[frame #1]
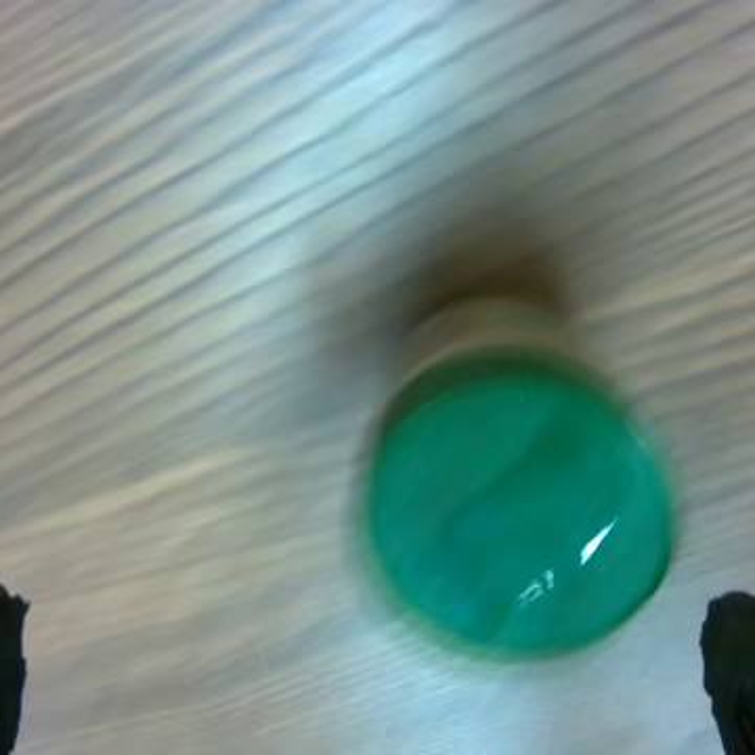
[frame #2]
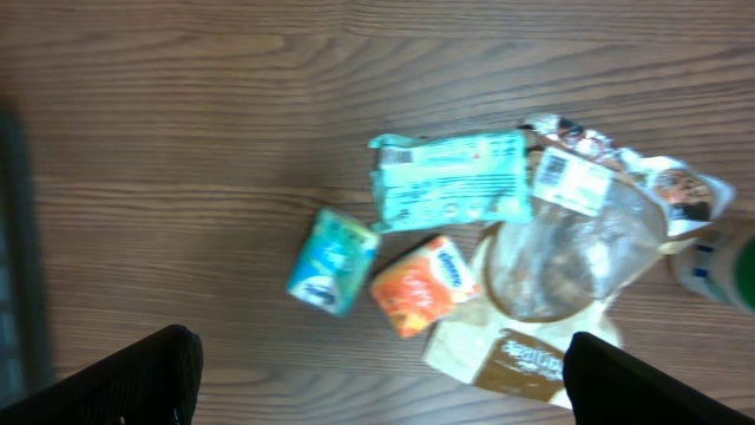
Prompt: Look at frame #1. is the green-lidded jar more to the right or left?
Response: right

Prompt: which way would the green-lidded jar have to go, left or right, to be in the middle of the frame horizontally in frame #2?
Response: left

